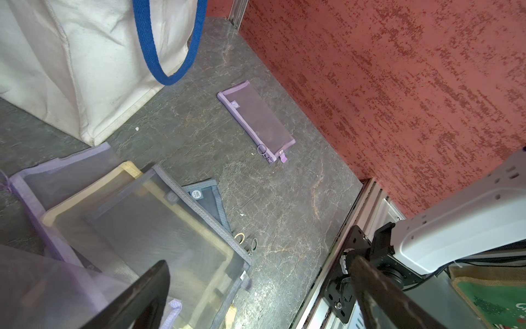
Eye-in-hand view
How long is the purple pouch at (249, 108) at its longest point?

23.0 cm.

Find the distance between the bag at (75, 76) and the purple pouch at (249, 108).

33.6 cm.

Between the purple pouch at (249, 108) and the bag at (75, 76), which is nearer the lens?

The bag.

